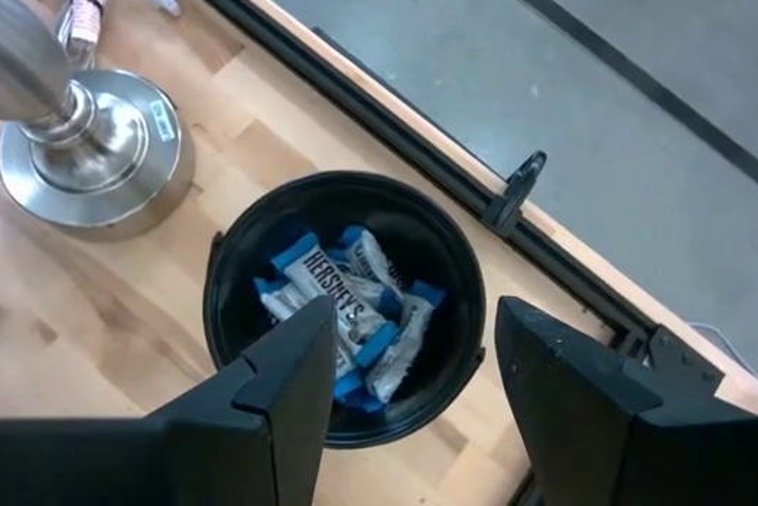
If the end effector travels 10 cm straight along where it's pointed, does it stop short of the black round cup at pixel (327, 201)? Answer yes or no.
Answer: Yes.
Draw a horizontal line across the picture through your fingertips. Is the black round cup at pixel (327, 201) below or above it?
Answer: Above.
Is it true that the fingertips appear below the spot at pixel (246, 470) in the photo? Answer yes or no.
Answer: No.
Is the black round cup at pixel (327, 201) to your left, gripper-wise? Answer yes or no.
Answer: Yes.
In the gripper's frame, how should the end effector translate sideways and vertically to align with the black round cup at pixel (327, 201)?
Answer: Left 4.7 cm, down 2.4 cm.
